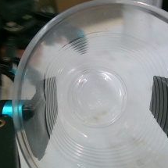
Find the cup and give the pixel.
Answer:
[114,89]

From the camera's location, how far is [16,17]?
246mm

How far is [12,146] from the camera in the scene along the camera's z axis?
5.6 cm

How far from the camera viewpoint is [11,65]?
9.04 inches

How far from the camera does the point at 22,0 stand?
0.792 ft

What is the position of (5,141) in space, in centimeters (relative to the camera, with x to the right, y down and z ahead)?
(-2.6, 1.9, 5.8)

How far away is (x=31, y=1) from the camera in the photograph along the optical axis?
9.91 inches

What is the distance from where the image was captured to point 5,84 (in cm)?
37.9

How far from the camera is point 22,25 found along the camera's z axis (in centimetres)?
25.4

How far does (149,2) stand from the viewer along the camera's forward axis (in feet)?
1.204
